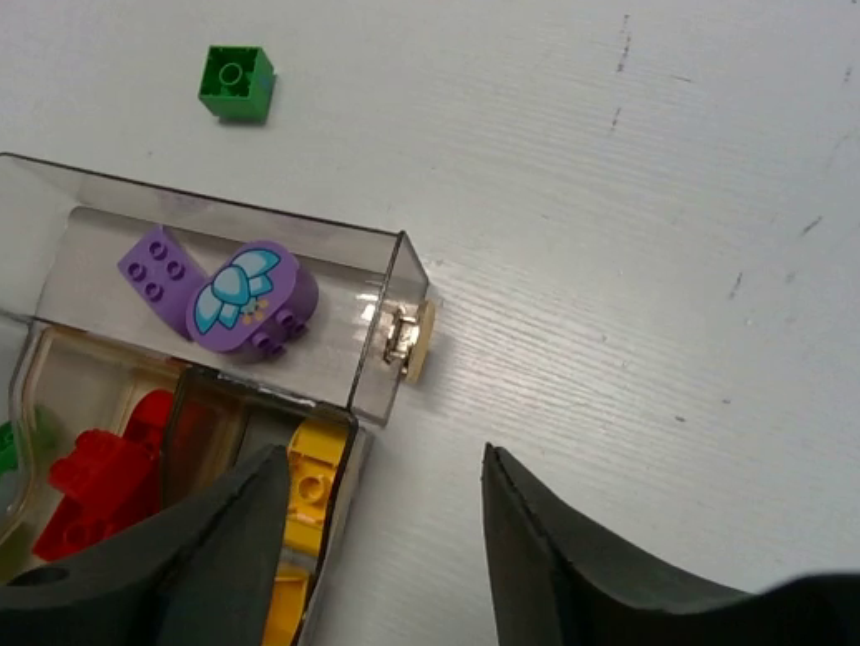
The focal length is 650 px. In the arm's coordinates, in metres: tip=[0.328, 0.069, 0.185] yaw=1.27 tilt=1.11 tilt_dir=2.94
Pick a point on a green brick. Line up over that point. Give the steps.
Green brick: pixel (239, 73)
Going straight down, the gripper lands at: (465, 498)
Gap right in the picture ~ -0.119 m
Gap up in the picture ~ 0.226 m
Picture right, in the arm's axes = (cos(yaw), sin(yaw)) = (cos(1.27), sin(1.27)) = (0.296, 0.955)
Picture up, in the arm's axes = (-sin(yaw), cos(yaw)) = (-0.955, 0.296)
Move = gap right * picture right + gap up * picture up = -0.119 * (0.296, 0.955) + 0.226 * (-0.955, 0.296) = (-0.251, -0.047) m
Target = tip + move = (0.328, 0.069) + (-0.251, -0.047) = (0.077, 0.022) m
Length of the move = sqrt((-0.251)**2 + (-0.047)**2) = 0.255 m
Lined up to begin with (within 0.02 m)? 0.255 >= 0.02, so no
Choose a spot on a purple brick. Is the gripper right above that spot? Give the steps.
Purple brick: pixel (158, 268)
Going straight down, the gripper lands at: (465, 498)
Gap right in the picture ~ -0.161 m
Gap up in the picture ~ 0.119 m
Picture right, in the arm's axes = (cos(yaw), sin(yaw)) = (cos(1.27), sin(1.27)) = (0.296, 0.955)
Picture up, in the arm's axes = (-sin(yaw), cos(yaw)) = (-0.955, 0.296)
Move = gap right * picture right + gap up * picture up = -0.161 * (0.296, 0.955) + 0.119 * (-0.955, 0.296) = (-0.161, -0.119) m
Target = tip + move = (0.328, 0.069) + (-0.161, -0.119) = (0.167, -0.050) m
Length of the move = sqrt((-0.161)**2 + (-0.119)**2) = 0.200 m
Lined up (within 0.02 m)? 0.200 >= 0.02, so no
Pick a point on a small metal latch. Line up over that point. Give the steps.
Small metal latch: pixel (409, 331)
Going straight down, the gripper lands at: (465, 498)
Gap right in the picture ~ -0.021 m
Gap up in the picture ~ 0.072 m
Picture right, in the arm's axes = (cos(yaw), sin(yaw)) = (cos(1.27), sin(1.27)) = (0.296, 0.955)
Picture up, in the arm's axes = (-sin(yaw), cos(yaw)) = (-0.955, 0.296)
Move = gap right * picture right + gap up * picture up = -0.021 * (0.296, 0.955) + 0.072 * (-0.955, 0.296) = (-0.075, 0.001) m
Target = tip + move = (0.328, 0.069) + (-0.075, 0.001) = (0.253, 0.070) m
Length of the move = sqrt((-0.075)**2 + 0.001**2) = 0.075 m
Lined up to begin with (within 0.02 m)? 0.075 >= 0.02, so no
